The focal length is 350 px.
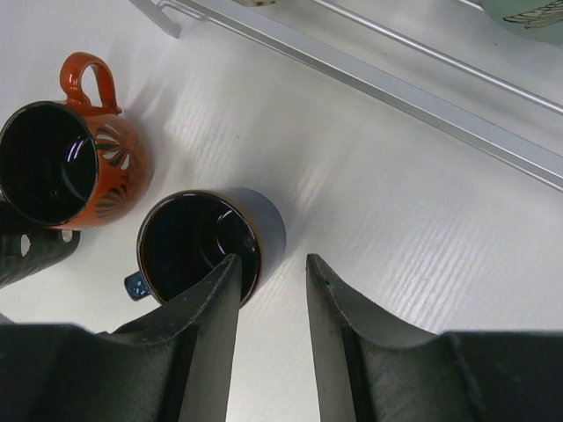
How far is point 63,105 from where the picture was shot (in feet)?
0.638

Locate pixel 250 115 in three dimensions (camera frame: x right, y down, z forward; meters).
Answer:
(-0.021, -0.067, 0.233)

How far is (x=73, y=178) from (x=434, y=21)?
0.260 m

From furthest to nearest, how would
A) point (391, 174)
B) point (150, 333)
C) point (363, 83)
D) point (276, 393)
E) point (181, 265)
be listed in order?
point (276, 393) > point (391, 174) > point (181, 265) > point (363, 83) > point (150, 333)

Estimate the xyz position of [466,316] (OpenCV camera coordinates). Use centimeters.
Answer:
(11.8, 6.5, 21.7)

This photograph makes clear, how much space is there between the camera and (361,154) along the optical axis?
0.727 ft

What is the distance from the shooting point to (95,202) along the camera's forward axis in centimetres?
20.0

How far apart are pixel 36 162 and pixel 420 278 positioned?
0.262 m

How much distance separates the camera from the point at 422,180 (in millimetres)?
216

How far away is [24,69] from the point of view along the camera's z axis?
0.264m

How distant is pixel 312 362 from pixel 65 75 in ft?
0.779

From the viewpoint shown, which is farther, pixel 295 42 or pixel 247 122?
pixel 247 122

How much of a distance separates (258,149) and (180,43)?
93mm

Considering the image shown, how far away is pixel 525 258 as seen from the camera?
0.208 metres

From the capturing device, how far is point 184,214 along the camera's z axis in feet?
0.611

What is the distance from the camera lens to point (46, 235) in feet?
0.736

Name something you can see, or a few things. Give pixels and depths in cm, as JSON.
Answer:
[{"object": "orange mug", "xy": [66, 167], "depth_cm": 24.0}, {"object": "dark blue mug", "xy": [207, 242], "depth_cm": 22.1}]

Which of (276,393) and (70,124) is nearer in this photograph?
(70,124)
